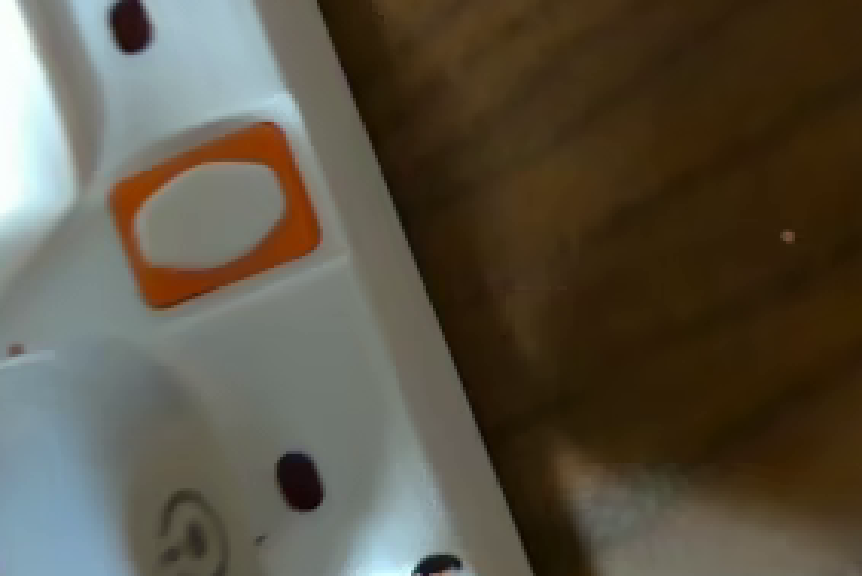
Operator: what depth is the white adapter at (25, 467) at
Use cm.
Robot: 8.9 centimetres
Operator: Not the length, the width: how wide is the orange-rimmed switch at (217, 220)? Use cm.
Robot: 1.6 centimetres
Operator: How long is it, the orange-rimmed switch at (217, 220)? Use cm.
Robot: 2.2 centimetres
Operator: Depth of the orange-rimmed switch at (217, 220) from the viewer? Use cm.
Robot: 11.4 centimetres
